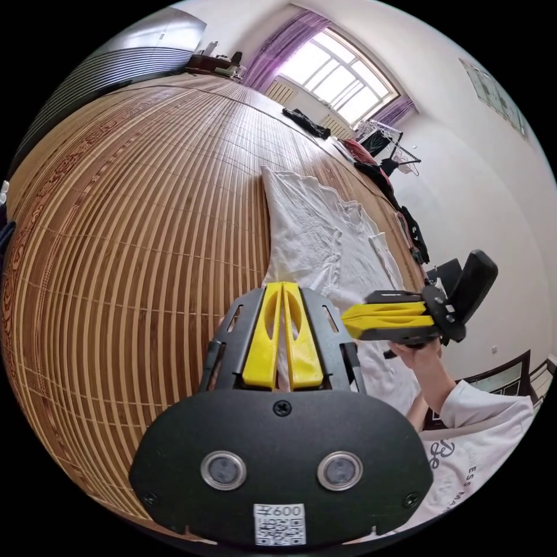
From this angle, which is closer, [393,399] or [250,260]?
[250,260]

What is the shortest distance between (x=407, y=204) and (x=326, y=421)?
12.144 ft

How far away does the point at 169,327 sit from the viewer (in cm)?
14.8

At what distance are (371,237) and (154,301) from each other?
679mm

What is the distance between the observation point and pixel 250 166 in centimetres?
34.1

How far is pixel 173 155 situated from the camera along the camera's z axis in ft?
0.73

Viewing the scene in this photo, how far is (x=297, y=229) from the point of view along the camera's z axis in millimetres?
327

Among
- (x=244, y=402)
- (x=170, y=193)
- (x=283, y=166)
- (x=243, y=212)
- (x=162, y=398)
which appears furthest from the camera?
(x=283, y=166)

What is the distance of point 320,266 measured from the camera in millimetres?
327

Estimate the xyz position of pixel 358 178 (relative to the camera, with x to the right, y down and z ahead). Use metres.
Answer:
(0.536, -0.683, 0.930)

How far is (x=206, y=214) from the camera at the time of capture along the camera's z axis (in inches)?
8.87

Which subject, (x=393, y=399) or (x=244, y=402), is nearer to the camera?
(x=244, y=402)

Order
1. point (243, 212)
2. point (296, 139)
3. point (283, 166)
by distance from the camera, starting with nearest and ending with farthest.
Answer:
1. point (243, 212)
2. point (283, 166)
3. point (296, 139)

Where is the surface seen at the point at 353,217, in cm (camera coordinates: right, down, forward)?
(27.3, -22.5, 54.8)

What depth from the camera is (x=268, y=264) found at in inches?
10.31

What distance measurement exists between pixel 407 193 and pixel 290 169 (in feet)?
11.20

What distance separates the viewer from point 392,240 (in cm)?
78.4

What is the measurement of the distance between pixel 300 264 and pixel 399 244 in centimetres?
91.0

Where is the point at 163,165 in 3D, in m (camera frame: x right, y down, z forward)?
(-0.197, -0.195, 0.205)

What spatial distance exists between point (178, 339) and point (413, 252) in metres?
1.38

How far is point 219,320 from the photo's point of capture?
0.603 ft

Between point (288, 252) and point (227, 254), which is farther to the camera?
point (288, 252)
